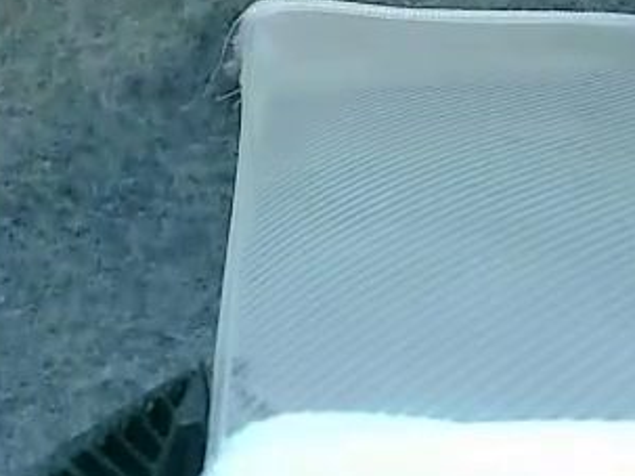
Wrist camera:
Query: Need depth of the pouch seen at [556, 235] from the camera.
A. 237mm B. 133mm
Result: A
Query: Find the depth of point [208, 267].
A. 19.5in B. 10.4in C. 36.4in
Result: B
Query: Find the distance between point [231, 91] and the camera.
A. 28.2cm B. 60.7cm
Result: A
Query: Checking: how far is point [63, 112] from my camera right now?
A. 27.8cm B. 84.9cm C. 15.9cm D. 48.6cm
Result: A
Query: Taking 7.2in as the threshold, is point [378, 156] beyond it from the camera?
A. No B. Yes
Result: B
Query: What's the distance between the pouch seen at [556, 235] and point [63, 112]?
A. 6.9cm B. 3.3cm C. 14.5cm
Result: C
